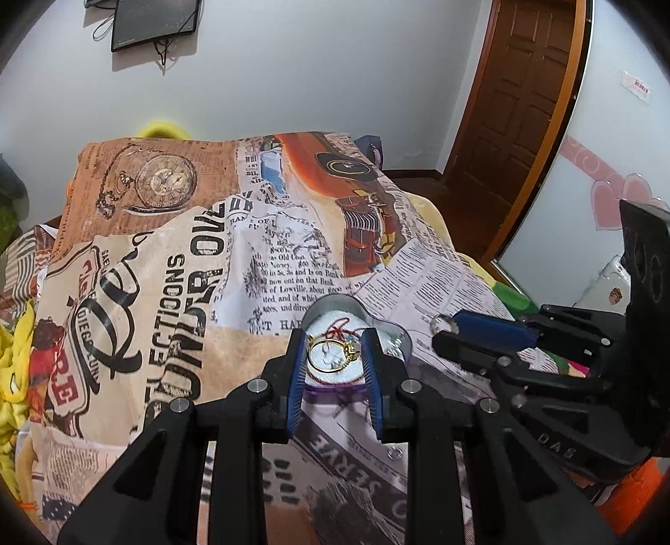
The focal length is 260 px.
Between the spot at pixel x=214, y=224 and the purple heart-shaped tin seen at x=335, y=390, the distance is 241 mm.
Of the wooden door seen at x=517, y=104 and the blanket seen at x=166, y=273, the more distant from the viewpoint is the wooden door.
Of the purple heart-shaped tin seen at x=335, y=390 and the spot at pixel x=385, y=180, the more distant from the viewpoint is the spot at pixel x=385, y=180.
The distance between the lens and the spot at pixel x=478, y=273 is 352 mm.
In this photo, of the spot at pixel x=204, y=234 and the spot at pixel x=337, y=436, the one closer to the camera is the spot at pixel x=337, y=436.
